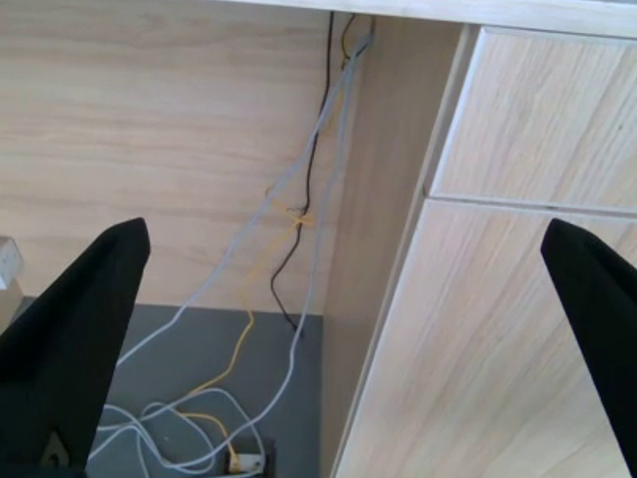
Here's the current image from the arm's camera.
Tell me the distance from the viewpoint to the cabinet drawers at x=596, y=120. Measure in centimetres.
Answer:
roughly 35.7 cm
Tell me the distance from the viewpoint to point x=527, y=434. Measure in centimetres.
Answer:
roughly 65.9 cm
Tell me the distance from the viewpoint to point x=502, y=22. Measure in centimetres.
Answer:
roughly 30.7 cm
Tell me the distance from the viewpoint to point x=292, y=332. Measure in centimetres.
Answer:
roughly 123.1 cm
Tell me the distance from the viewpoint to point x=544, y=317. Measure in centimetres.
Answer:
roughly 49.6 cm
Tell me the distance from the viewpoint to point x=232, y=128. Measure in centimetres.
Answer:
roughly 92.4 cm
